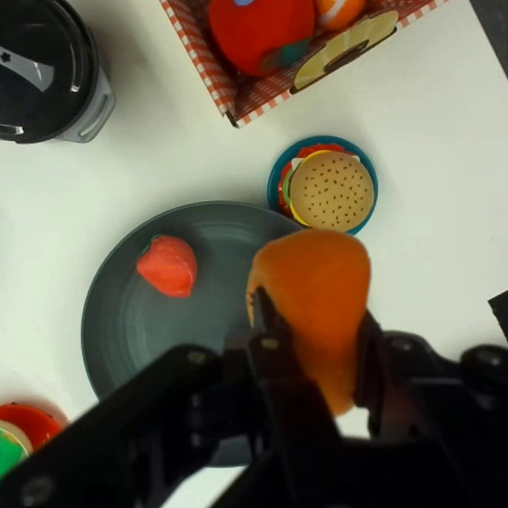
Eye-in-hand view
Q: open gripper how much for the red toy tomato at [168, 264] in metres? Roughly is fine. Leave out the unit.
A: 0.05
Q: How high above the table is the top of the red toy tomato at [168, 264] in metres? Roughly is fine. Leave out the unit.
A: 0.05
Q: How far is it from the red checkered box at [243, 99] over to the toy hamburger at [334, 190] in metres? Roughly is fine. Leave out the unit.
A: 0.10
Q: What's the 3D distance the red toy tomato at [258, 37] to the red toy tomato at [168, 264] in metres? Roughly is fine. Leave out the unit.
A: 0.19
